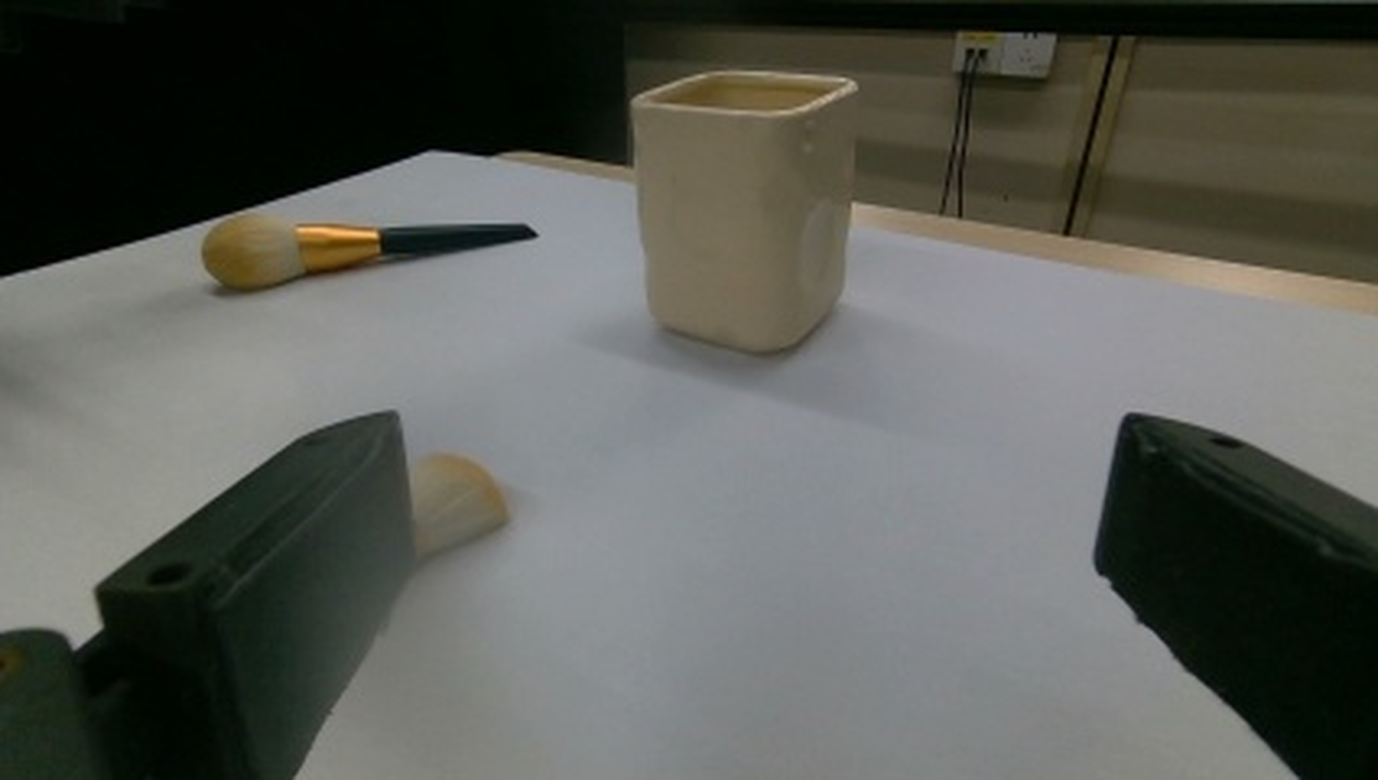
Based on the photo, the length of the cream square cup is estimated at 5 inches.
